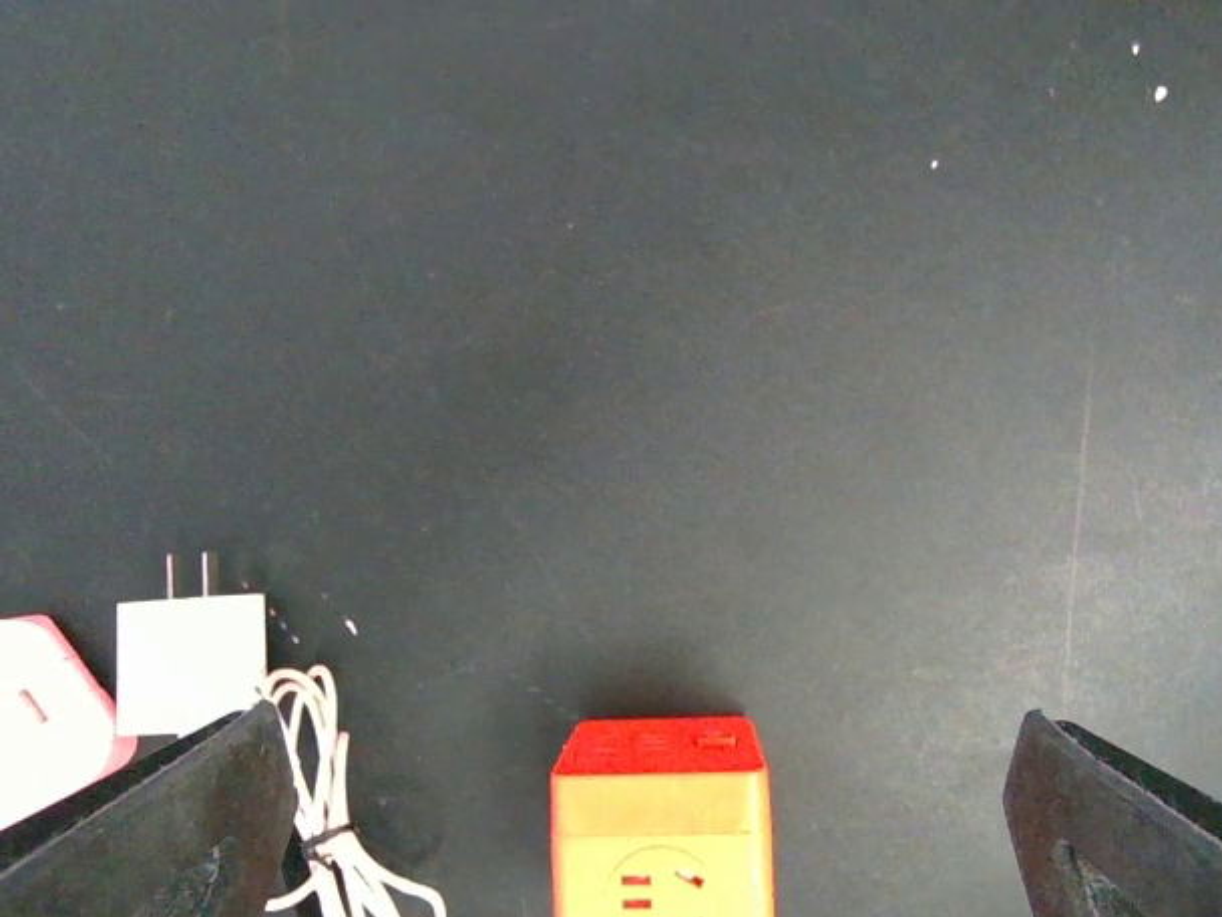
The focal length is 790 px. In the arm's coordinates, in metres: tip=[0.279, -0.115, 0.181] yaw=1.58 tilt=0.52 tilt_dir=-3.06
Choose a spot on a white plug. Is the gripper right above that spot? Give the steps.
White plug: pixel (189, 652)
Where the gripper would land: (675, 621)
Error right in the picture ≈ -0.154 m
Error up in the picture ≈ -0.009 m
Picture right, in the arm's axes = (cos(yaw), sin(yaw)) = (cos(1.58), sin(1.58)) = (-0.009, 1.000)
Picture up, in the arm's axes = (-sin(yaw), cos(yaw)) = (-1.000, -0.009)
Move = error right * picture right + error up * picture up = -0.154 * (-0.009, 1.000) + (-0.009) * (-1.000, -0.009) = (0.010, -0.154) m
Target = tip + move = (0.279, -0.115) + (0.010, -0.154) = (0.289, -0.269) m
Length of the move = sqrt(0.010^2 + (-0.154)^2) = 0.154 m
Lined up (within 0.02 m)? 0.154 >= 0.02, so no
